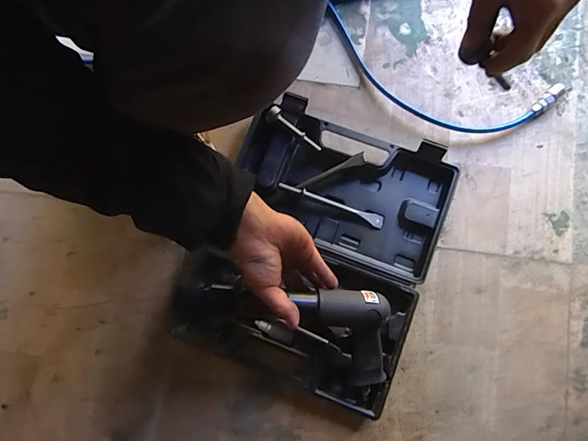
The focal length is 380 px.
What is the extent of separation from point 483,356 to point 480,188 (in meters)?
0.26

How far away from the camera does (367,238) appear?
23.47 inches

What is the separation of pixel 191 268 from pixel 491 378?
488mm

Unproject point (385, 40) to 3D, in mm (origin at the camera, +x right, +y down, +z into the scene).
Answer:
(155, -306, 641)

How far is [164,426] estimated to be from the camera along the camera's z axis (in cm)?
57.8

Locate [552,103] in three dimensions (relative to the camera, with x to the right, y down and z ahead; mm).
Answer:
(419, -191, 613)

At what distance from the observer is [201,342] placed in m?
0.57

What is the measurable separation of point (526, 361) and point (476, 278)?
142 mm

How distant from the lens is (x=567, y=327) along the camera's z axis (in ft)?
1.89

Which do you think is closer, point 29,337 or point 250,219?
point 250,219

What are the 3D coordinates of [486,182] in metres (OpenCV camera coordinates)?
(0.310, -0.061, 0.608)

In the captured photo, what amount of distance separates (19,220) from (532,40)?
0.74 m

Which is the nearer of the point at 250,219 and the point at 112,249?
the point at 250,219

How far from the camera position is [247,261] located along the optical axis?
16.83 inches

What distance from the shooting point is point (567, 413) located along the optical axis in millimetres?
557

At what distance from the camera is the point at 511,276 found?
588 mm

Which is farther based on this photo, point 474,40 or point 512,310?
point 512,310

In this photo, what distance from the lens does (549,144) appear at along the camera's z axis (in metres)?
0.62

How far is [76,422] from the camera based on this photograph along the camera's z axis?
1.941 ft

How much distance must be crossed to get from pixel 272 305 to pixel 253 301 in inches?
1.50

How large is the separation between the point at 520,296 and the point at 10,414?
82.1 cm
